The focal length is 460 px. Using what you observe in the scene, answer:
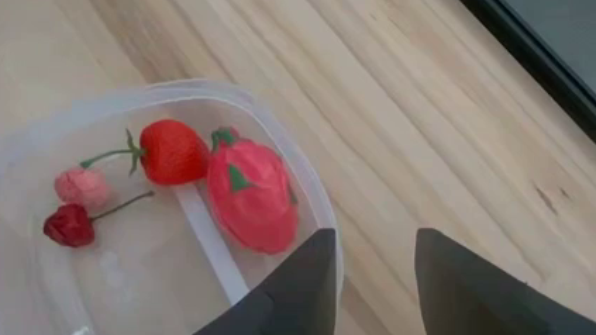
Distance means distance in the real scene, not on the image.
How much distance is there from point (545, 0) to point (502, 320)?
2.051m

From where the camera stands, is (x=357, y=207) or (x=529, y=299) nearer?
(x=529, y=299)

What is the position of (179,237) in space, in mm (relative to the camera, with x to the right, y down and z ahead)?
(-70, 42, 282)

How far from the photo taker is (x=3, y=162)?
0.281 metres

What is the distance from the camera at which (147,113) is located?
270 mm

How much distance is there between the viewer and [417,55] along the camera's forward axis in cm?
37.3

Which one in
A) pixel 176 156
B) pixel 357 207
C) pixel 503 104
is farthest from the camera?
pixel 503 104

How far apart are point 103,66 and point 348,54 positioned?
6.98 inches

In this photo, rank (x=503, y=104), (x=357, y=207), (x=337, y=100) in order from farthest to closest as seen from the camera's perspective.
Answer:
(x=503, y=104), (x=337, y=100), (x=357, y=207)

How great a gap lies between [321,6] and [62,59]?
0.640 feet

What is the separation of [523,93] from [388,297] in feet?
0.725

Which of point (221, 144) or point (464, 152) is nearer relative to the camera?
point (221, 144)

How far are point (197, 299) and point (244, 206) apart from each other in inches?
2.60

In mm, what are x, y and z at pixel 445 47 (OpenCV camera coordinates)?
(128, -104, 382)

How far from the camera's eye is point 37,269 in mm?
263

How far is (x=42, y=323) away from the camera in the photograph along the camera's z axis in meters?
0.252

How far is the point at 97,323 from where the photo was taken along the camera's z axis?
0.257 metres

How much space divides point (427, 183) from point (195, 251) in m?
0.167

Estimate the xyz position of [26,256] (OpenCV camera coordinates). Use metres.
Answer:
(-0.149, 0.049, 0.264)

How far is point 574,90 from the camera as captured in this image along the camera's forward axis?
36.9 centimetres

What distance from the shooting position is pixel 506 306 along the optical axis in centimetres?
6.5

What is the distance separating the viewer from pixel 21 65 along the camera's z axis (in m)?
0.310

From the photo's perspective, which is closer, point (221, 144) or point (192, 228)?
point (221, 144)
